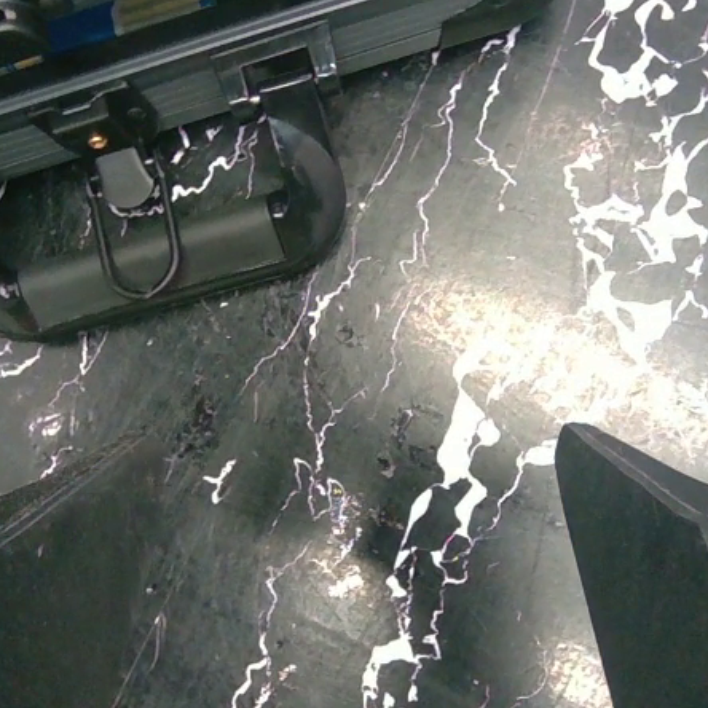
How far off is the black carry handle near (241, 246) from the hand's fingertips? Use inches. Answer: 3.9 inches
